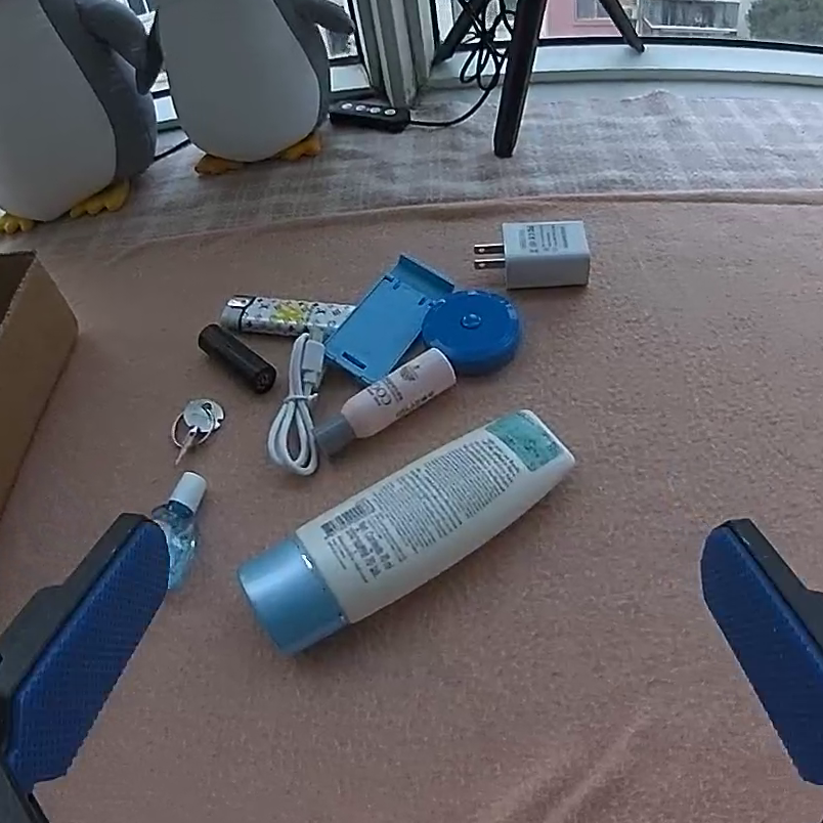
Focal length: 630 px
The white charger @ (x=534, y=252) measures 3.7 centimetres across.
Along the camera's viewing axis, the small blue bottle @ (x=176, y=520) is 25.9 centimetres out.
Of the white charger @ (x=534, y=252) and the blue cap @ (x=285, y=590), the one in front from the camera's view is the blue cap.
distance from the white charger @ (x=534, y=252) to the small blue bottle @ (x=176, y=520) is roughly 22.5 centimetres
